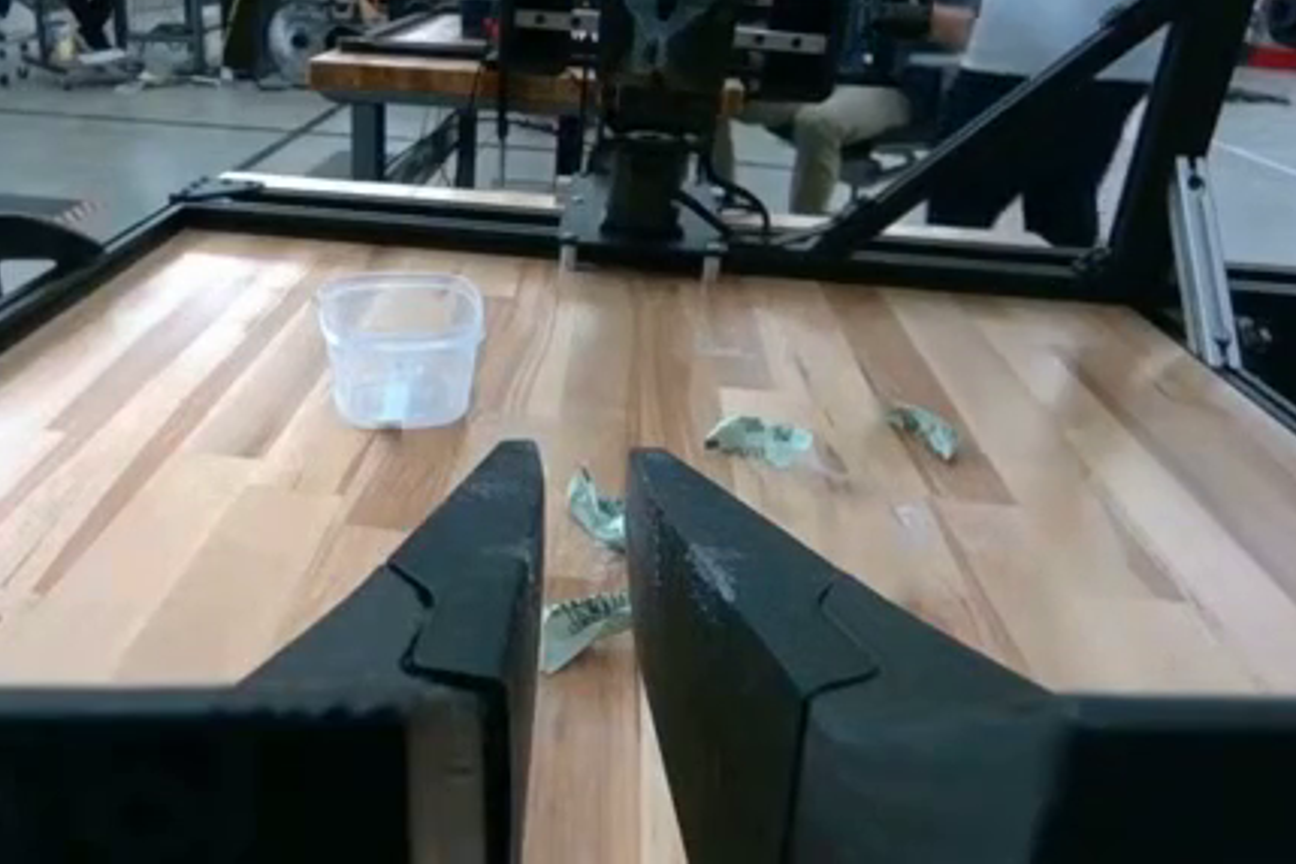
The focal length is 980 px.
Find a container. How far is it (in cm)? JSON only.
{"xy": [394, 379], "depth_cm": 49.0}
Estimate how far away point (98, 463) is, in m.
0.456
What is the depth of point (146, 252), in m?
0.732
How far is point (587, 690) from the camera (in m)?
0.336
